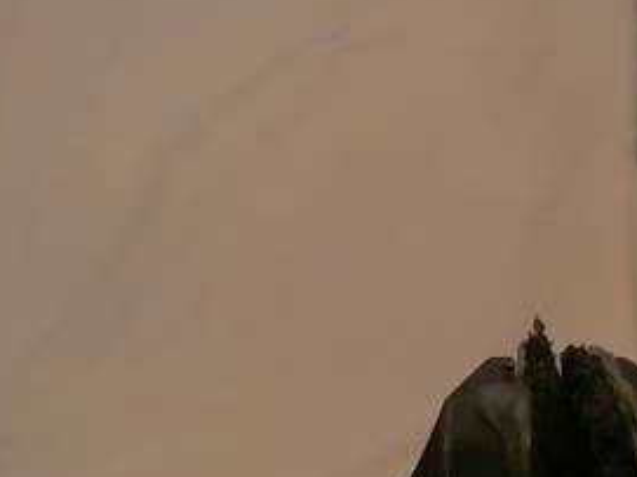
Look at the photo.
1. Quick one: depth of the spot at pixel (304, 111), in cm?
42 cm
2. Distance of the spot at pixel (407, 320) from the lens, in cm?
36 cm
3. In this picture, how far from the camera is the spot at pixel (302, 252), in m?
0.38 m
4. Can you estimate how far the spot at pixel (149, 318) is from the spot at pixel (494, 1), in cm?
21 cm
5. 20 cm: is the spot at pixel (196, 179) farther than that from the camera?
yep
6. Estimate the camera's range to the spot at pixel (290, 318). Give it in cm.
37 cm
